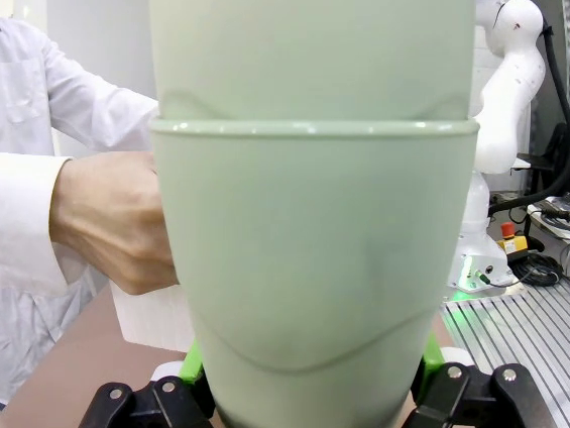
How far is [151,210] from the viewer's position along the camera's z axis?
206mm

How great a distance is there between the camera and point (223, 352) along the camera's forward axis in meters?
0.083

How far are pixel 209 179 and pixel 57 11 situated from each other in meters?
2.165

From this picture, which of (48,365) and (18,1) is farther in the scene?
(18,1)

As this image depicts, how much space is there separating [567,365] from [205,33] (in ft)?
2.566

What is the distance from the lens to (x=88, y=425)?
0.241ft

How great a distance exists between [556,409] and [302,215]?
661 mm

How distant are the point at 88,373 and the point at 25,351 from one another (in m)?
0.228

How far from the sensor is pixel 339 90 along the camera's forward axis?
0.056 m

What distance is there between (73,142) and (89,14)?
828 millimetres

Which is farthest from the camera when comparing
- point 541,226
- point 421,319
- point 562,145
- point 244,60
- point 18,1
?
point 562,145

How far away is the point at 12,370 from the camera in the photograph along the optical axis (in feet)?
1.595

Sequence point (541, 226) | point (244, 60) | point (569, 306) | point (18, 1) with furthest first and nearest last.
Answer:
point (18, 1) → point (541, 226) → point (569, 306) → point (244, 60)

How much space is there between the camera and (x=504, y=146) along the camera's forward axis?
2.024 ft

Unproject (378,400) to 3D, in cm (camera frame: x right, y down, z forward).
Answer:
(2.5, 4.9, 8.7)

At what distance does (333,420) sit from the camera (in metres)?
0.085

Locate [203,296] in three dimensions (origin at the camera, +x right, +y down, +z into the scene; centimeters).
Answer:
(-1.8, 1.8, 7.8)

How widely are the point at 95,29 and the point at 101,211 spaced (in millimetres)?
2282

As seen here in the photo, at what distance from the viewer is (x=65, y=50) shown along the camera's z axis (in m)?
1.619

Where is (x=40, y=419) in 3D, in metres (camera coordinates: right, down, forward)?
(-0.304, 0.258, 0.332)

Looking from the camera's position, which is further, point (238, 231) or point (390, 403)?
point (390, 403)

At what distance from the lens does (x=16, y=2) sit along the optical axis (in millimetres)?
1369

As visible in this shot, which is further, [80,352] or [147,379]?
[80,352]
